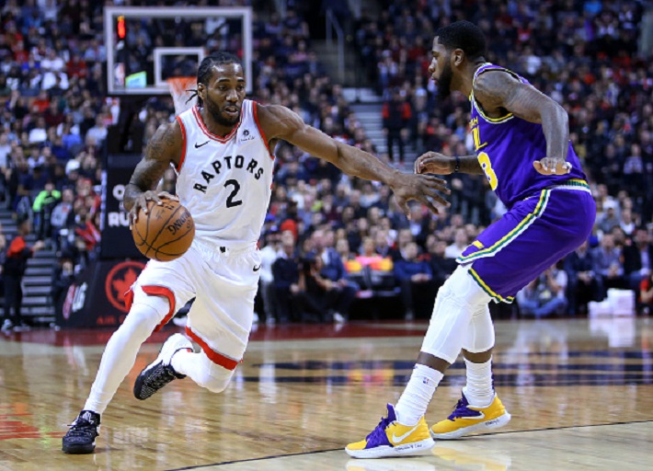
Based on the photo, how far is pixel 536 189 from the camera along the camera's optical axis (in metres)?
4.86

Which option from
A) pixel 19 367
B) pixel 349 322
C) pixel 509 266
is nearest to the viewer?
pixel 509 266

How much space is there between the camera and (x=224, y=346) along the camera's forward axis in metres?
5.52

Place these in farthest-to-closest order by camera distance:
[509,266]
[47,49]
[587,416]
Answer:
[47,49]
[587,416]
[509,266]

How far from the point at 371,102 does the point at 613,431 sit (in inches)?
668

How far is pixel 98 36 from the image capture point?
2019 cm

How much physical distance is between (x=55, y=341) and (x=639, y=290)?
9451mm

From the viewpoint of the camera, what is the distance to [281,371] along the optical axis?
8305 millimetres

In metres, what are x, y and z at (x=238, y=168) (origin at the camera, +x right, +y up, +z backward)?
(-0.45, 0.34, -5.32)

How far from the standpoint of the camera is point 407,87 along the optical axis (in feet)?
68.6

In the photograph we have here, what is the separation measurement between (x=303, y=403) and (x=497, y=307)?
32.7 feet

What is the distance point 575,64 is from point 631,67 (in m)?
1.59

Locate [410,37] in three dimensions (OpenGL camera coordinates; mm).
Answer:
(1869, 4402, -22891)

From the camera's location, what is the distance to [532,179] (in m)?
4.90

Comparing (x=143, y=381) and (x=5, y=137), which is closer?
(x=143, y=381)

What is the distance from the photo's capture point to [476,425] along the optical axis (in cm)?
522

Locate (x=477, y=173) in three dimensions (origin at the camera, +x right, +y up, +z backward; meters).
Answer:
(0.83, 0.34, -5.67)

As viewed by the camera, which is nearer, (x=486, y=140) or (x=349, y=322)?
(x=486, y=140)

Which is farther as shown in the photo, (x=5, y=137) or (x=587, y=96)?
(x=587, y=96)

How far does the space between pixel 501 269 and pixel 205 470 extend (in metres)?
1.60

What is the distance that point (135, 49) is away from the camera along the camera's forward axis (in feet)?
43.6

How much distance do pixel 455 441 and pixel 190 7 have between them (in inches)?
357

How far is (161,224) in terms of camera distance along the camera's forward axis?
4707 millimetres
